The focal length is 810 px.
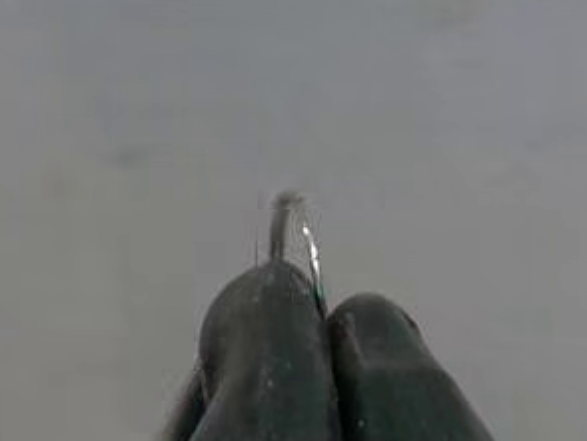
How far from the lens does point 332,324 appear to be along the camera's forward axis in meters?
0.089

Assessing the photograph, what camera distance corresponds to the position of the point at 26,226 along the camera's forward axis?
75.0 centimetres

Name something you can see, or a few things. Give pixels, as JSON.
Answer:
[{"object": "key ring", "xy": [294, 236]}]

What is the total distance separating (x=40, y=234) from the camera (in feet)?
2.453

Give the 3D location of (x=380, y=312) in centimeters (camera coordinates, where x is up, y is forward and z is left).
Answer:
(-1.0, 8.8, -0.9)

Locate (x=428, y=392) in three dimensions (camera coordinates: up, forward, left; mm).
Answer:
(-15, 70, -12)

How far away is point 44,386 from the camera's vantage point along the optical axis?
79.0 centimetres

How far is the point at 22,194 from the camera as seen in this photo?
74.5 centimetres

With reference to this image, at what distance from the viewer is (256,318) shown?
0.081 meters

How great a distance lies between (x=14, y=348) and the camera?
2.590ft

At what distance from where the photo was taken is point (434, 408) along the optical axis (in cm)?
6.8
